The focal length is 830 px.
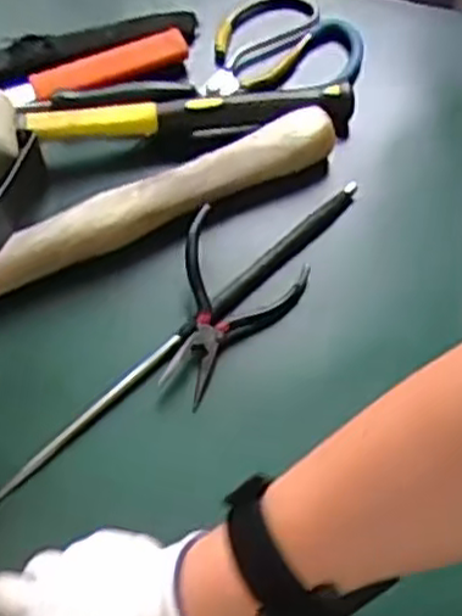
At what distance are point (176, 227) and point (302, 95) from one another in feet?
0.479

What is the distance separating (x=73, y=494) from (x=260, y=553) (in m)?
0.170

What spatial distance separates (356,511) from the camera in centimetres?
31.6

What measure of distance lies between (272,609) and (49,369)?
0.239 metres

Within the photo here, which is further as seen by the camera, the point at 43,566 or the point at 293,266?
the point at 293,266

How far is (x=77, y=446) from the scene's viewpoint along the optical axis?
19.34 inches

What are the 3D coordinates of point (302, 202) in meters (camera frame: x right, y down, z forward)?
(0.052, -0.077, 0.625)

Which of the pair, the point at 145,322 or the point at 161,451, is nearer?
the point at 161,451

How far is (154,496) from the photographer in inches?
19.15

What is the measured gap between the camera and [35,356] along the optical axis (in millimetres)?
522

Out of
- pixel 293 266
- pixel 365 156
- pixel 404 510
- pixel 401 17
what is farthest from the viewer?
pixel 401 17

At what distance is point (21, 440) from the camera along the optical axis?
0.497 metres

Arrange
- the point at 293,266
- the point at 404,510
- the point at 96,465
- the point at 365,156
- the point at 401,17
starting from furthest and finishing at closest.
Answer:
1. the point at 401,17
2. the point at 365,156
3. the point at 293,266
4. the point at 96,465
5. the point at 404,510

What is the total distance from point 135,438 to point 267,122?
0.260 m

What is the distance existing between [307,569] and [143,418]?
19.5 centimetres

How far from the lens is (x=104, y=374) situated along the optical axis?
539 millimetres

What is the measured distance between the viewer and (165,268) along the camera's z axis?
0.575m

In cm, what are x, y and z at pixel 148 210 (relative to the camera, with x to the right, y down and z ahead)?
(-5.6, -6.5, 56.2)

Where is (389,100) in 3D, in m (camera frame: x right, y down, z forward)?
(0.119, -0.155, 0.652)

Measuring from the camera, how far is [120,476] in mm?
487

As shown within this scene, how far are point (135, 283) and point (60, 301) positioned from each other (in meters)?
0.055

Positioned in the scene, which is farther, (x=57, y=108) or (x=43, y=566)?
(x=57, y=108)

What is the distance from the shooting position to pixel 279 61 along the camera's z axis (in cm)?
68.3
